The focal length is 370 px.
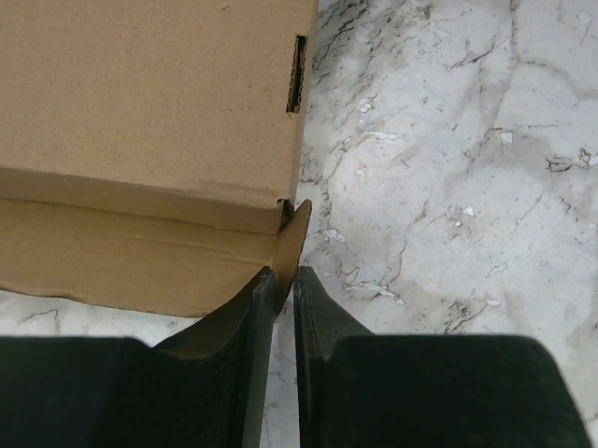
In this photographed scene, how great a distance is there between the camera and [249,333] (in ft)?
0.275

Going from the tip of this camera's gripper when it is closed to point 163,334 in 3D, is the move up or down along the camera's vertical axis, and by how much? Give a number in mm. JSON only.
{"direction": "down", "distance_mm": 30}

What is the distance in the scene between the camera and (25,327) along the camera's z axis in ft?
0.541

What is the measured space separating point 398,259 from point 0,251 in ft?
0.588

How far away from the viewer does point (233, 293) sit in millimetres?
163

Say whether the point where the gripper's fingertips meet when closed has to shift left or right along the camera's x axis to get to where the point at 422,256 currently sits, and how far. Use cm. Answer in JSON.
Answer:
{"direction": "right", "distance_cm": 6.5}

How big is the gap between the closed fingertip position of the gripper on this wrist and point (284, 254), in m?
0.014

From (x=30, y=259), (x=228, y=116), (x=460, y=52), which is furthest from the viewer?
(x=460, y=52)

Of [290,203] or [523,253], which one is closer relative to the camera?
[290,203]

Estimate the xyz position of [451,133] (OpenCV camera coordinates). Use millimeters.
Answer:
(75, -48, 183)

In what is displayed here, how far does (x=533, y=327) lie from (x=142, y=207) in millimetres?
184

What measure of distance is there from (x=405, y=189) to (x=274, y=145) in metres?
0.082

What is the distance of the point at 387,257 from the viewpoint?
174 mm

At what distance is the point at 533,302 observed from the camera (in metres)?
0.173

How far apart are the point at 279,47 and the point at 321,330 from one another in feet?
0.326

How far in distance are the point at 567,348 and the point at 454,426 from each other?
0.612ft

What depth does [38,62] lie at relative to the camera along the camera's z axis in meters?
0.125

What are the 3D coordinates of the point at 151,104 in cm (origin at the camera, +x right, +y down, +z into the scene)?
(-5.1, -4.3, 12.4)

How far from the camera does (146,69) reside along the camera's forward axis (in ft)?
0.412

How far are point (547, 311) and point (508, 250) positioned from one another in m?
0.034

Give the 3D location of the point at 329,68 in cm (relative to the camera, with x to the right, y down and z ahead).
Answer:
(1.4, -8.2, 18.6)

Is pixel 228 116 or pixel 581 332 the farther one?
pixel 581 332

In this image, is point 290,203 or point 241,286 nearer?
point 290,203

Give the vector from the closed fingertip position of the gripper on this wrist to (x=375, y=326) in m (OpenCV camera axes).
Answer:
(0.041, 0.027, 0.021)

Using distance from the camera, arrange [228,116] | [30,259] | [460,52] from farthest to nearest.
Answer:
[460,52], [30,259], [228,116]

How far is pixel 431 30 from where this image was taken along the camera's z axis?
0.625 feet

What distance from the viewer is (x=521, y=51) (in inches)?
7.50
